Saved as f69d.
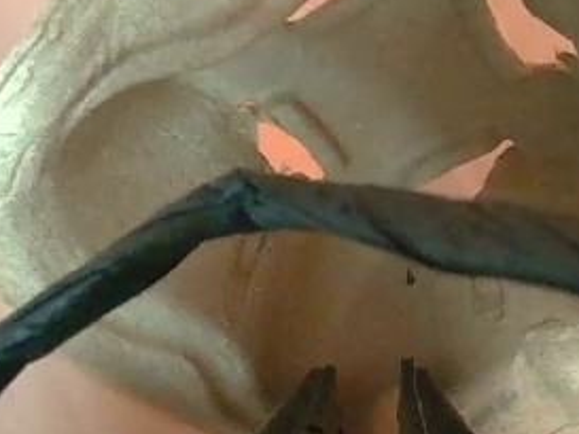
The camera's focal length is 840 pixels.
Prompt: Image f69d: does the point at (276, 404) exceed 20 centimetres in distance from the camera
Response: no

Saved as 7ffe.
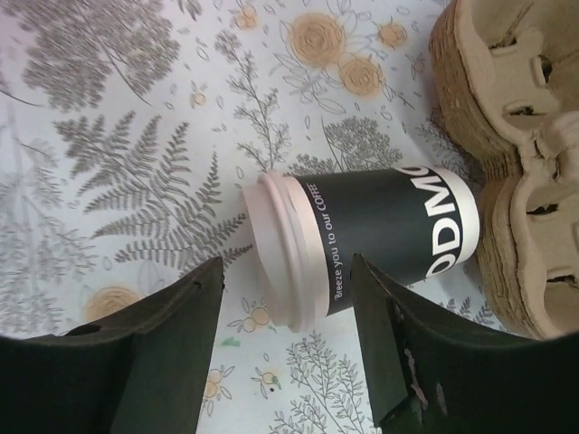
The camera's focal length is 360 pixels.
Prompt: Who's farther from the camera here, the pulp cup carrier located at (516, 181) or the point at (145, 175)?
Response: the point at (145, 175)

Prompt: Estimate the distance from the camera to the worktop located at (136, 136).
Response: approx. 24.3 centimetres

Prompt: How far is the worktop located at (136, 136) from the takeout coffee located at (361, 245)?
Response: approx. 17.2 centimetres

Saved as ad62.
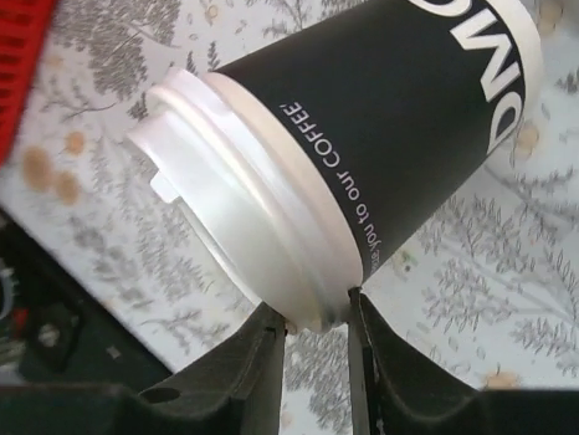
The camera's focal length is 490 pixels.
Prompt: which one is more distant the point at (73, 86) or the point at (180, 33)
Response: the point at (73, 86)

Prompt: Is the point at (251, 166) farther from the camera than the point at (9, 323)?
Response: no

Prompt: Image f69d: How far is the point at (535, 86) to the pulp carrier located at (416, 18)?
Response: approx. 2.1 centimetres

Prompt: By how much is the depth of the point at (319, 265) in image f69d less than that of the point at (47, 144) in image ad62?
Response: 28.0 centimetres

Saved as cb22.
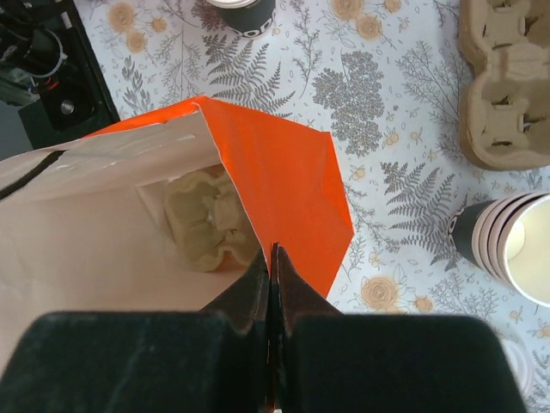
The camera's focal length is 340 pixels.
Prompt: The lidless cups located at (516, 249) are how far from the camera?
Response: approx. 34.5 centimetres

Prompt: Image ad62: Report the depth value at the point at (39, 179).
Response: approx. 43.0 centimetres

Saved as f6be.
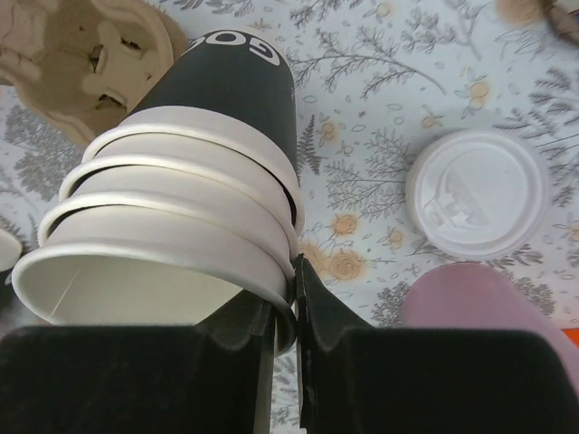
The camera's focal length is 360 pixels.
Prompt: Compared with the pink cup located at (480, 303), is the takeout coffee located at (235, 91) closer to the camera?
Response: yes

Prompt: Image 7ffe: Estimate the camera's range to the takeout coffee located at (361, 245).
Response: approx. 17.0 centimetres

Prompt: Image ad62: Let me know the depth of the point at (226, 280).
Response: approx. 34.0 centimetres

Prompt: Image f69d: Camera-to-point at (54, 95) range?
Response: approx. 11.7 centimetres

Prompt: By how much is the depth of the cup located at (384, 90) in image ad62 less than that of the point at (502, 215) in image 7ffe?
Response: 5.7 centimetres

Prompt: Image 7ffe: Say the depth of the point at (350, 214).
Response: approx. 17.1 centimetres

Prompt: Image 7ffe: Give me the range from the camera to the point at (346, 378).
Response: approx. 24.6 centimetres

